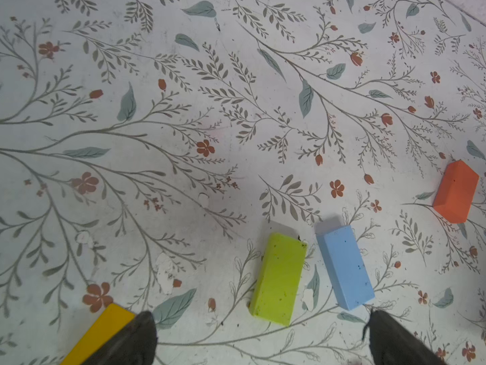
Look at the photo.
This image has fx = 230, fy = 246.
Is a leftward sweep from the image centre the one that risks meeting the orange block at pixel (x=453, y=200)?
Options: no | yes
no
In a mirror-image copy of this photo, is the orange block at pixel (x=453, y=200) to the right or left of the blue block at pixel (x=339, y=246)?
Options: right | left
left
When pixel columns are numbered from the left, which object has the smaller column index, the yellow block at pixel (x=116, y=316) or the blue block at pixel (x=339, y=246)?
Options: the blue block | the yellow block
the yellow block
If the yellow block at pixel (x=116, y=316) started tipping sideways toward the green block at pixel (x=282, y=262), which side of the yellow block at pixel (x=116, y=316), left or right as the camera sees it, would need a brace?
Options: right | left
right
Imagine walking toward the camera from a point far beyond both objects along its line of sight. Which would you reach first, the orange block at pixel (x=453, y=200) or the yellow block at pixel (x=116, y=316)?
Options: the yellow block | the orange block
the orange block
